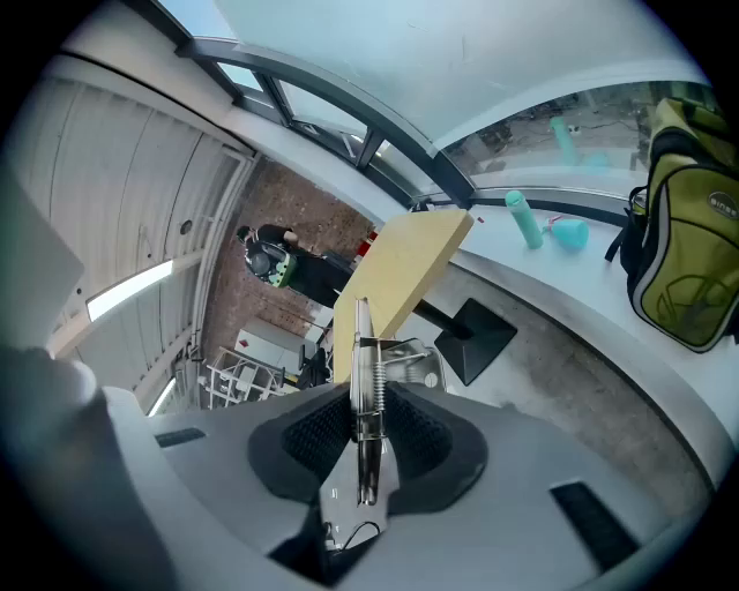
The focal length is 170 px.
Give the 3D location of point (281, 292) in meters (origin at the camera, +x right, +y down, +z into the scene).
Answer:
(-1.739, -0.057, 3.144)

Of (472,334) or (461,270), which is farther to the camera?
(461,270)

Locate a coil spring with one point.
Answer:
[380,382]

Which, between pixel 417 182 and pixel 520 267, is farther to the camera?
pixel 417 182

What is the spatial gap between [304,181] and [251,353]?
126.47 inches

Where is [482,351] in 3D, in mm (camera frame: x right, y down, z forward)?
(608, 308, 847)

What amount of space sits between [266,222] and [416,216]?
292.4cm

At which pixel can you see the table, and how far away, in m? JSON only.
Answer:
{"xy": [404, 278], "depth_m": 0.467}

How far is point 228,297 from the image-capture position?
2952mm

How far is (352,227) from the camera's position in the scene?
9.468ft

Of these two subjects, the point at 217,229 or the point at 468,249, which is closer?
the point at 468,249

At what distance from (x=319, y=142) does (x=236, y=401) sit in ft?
17.736

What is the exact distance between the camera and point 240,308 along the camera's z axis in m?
3.101

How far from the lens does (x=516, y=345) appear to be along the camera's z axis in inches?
28.34

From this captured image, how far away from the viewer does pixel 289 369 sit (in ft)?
10.354

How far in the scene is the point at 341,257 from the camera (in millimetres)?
2991

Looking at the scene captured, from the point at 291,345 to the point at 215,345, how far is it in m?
2.231

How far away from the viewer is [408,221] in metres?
0.657

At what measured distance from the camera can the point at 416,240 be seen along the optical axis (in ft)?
1.702
